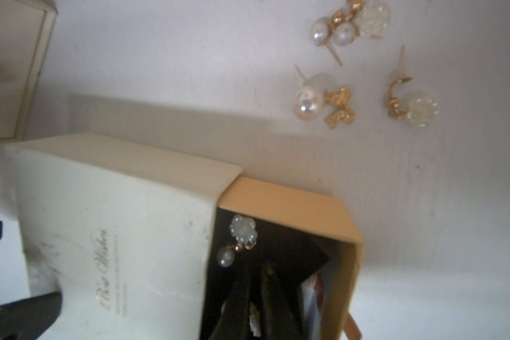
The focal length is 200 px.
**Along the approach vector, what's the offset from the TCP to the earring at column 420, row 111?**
around 2.0 cm

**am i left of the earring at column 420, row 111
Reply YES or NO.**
YES

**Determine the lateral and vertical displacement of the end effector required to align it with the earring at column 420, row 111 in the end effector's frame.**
right by 7.0 cm, up by 7.0 cm

